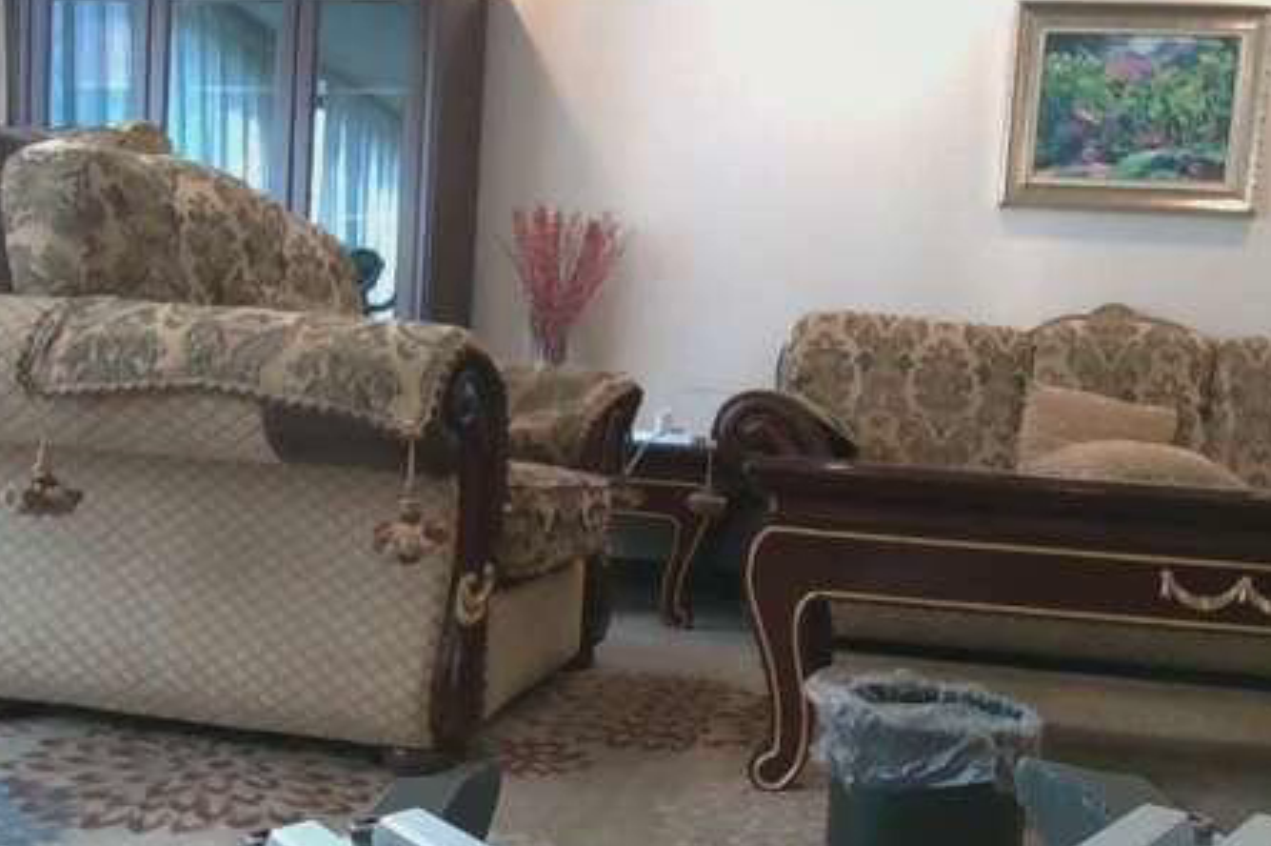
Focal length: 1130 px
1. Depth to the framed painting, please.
I'd estimate 3.61 meters.
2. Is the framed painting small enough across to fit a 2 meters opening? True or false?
true
